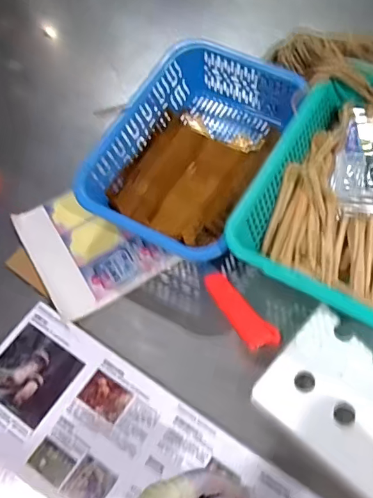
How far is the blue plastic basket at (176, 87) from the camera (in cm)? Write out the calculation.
Edges: (232, 49), (139, 238)
Physical size ≈ 30.5 cm
Size in the image = √((232 − 139)² + (238 − 49)²) = 211 px
Focal length ≈ 470 px
Distance from the camera = focal length × physical size / size in the image = 470 × 30.5 / 211 = 67.9 cm
